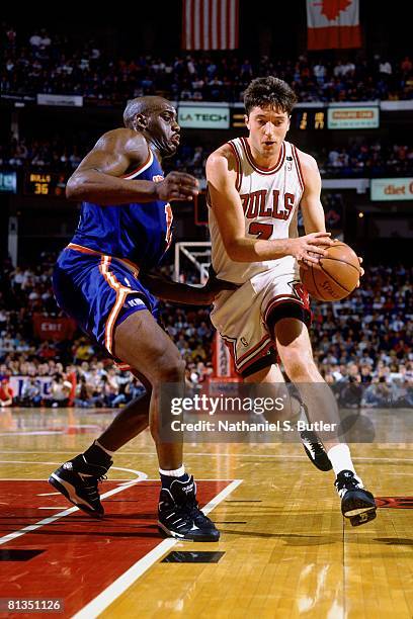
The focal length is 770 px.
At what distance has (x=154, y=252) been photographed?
416 cm

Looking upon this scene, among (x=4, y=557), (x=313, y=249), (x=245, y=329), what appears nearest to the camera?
(x=4, y=557)

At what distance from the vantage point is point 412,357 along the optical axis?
19.9 meters

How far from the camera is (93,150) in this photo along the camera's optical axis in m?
3.87

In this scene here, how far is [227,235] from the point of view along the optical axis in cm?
423

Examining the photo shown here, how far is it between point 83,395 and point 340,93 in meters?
16.5

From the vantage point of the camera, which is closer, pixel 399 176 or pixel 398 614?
pixel 398 614

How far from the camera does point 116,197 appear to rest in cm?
358

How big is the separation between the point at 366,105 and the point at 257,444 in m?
21.1

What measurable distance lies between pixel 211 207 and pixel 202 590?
2396 mm

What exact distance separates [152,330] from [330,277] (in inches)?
39.3

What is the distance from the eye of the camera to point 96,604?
2.43 meters

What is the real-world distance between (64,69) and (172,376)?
92.5 feet

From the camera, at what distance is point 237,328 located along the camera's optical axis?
15.2 ft

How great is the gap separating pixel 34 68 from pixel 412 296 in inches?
639

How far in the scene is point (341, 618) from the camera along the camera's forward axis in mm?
2299

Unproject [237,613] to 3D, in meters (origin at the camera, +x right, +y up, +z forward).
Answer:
(0.10, -0.94, 2.38)

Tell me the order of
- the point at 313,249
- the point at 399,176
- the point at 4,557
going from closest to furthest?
the point at 4,557
the point at 313,249
the point at 399,176

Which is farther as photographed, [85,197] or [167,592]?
[85,197]

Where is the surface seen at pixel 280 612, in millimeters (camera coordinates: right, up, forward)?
(229, -934, 2383)

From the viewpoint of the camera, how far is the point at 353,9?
22859 millimetres

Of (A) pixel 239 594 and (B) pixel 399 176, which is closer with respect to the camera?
(A) pixel 239 594

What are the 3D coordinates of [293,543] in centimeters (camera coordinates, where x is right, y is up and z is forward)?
(39, -107, 351)
